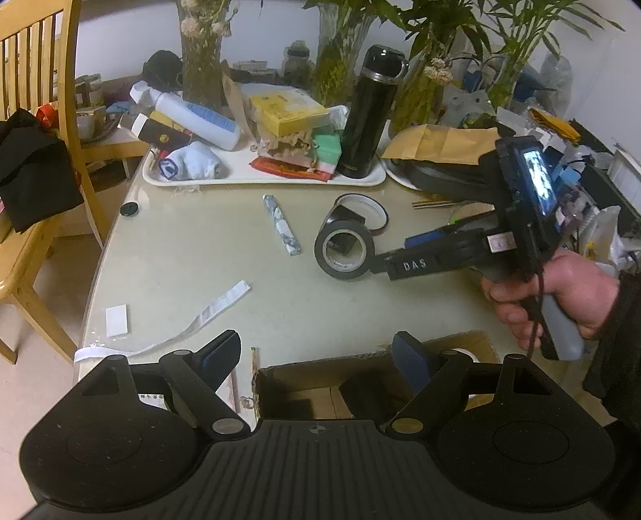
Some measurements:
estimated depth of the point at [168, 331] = 292mm
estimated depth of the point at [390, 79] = 385mm
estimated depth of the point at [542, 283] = 166mm
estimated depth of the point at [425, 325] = 361mm
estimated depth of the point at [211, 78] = 468mm
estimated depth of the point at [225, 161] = 494mm
